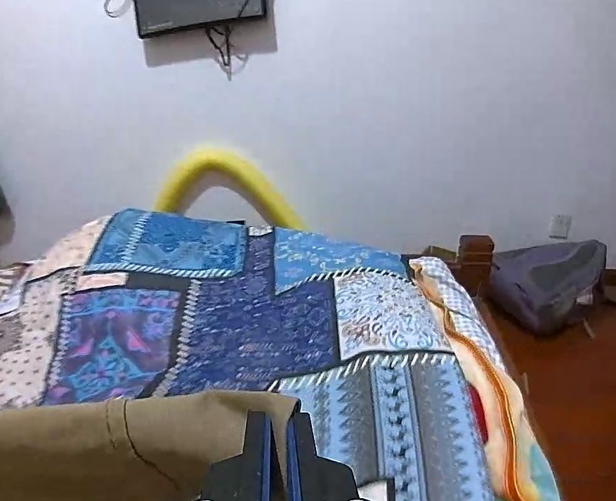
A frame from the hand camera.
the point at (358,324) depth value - 45.8 cm
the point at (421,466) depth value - 31.1 cm
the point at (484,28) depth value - 116.4 cm
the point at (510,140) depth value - 132.9 cm
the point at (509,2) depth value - 111.5 cm
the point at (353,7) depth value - 115.7 cm
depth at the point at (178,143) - 134.7 cm
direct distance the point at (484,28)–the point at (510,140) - 38.5 cm
